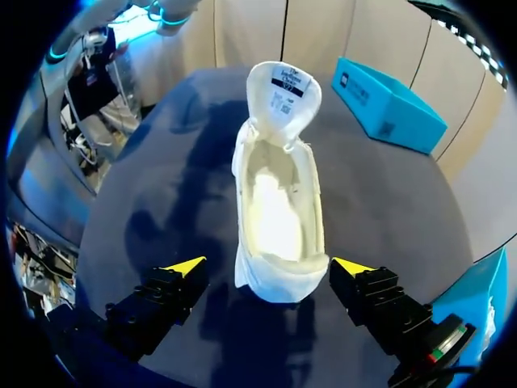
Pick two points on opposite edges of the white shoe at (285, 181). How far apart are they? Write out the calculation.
True span ≈ 7.4 cm
Opposite edges: (236, 183), (318, 181)
Apparent span = √((318 − 236)² + (183 − 181)²) = 82 px
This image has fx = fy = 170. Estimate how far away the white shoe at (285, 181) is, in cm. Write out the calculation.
Depth = focal length × true span ÷ apparent span = 170 × 7.4 ÷ 82 = 15.3 cm
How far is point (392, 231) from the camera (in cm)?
23.0
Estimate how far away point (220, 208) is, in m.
0.23
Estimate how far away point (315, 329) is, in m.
0.16
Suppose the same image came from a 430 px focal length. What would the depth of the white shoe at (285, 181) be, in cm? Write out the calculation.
Depth = focal length × true span ÷ apparent span = 430 × 7.4 ÷ 82 = 38.8 cm
